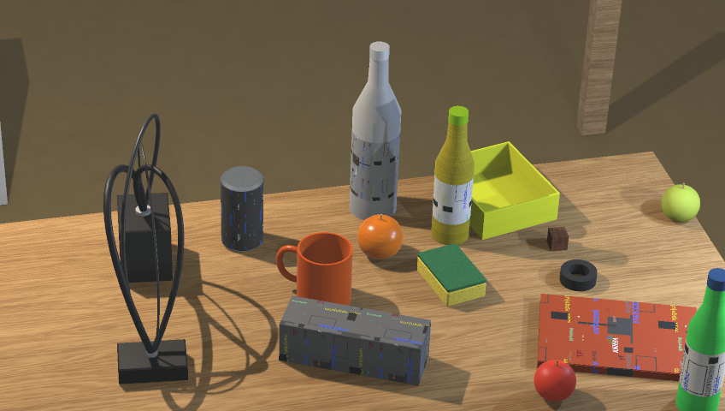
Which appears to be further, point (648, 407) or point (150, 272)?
point (150, 272)

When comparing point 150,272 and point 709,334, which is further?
point 150,272

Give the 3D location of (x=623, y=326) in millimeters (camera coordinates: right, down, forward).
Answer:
(388, 180, 2839)

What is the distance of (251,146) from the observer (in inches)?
193.42

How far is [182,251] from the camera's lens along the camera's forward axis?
2.718 m

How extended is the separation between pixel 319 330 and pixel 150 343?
0.788 ft

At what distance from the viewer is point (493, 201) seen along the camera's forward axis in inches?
122.49

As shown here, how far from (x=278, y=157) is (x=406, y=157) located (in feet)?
1.075

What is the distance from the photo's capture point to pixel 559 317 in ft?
9.360

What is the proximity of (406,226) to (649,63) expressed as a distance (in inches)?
95.09

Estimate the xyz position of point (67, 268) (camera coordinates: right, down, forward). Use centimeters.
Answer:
(-45.2, 9.6, 293.5)

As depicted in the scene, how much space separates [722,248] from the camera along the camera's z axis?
4.616 m

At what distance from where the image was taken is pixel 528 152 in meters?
4.931

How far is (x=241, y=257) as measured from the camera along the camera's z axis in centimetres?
297.2

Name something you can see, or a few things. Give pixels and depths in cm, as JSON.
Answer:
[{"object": "book", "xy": [614, 336], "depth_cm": 282.1}, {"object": "bin", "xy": [509, 193], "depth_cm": 313.3}]

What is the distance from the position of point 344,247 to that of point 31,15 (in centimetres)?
277.5

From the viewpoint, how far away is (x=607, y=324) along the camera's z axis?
111.87 inches

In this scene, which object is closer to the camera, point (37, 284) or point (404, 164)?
point (37, 284)
